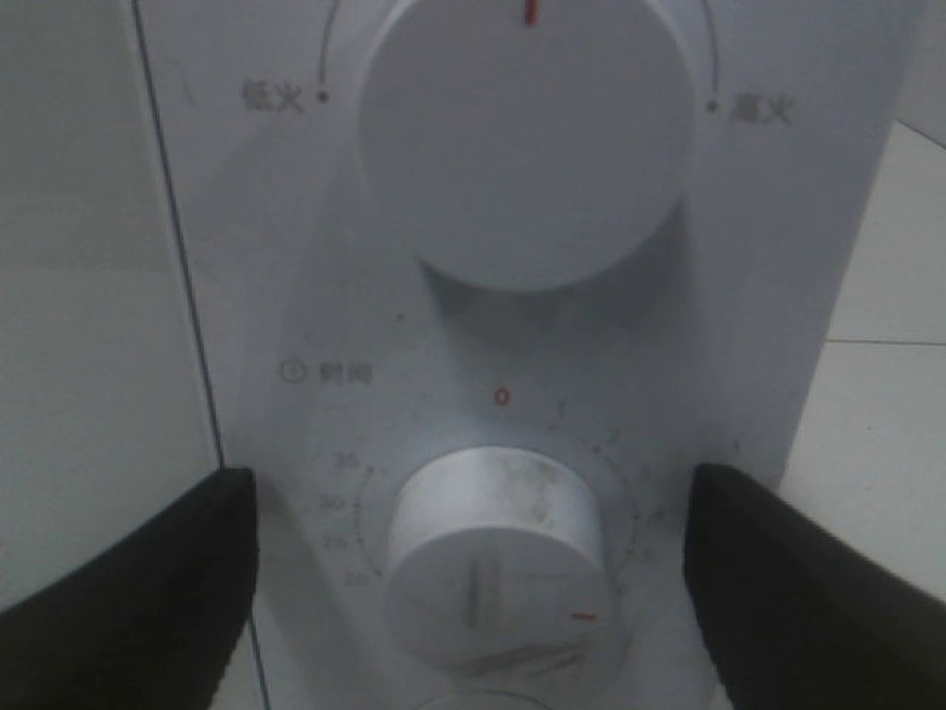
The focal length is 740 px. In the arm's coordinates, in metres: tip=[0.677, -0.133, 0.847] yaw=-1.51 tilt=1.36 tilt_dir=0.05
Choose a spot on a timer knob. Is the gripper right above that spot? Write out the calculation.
Timer knob: at (494, 546)
Going straight down, the gripper lands at: (474, 517)
Gap right in the picture ≈ 0.003 m
Gap up in the picture ≈ -0.008 m
Picture right, in the arm's axes = (cos(yaw), sin(yaw)) = (cos(-1.51), sin(-1.51)) = (0.061, -0.998)
Picture up, in the arm's axes = (-sin(yaw), cos(yaw)) = (0.998, 0.061)
Move = gap right × picture right + gap up × picture up = 0.003 × (0.061, -0.998) + (-0.008) × (0.998, 0.061) = (-0.008, -0.003) m
Goal = tip + move = (0.677, -0.133) + (-0.008, -0.003) = (0.669, -0.136) m
Length of the move = √((-0.008)² + (-0.003)²) = 0.009 m
Lined up (within 0.02 m)? 0.009 < 0.02, so yes
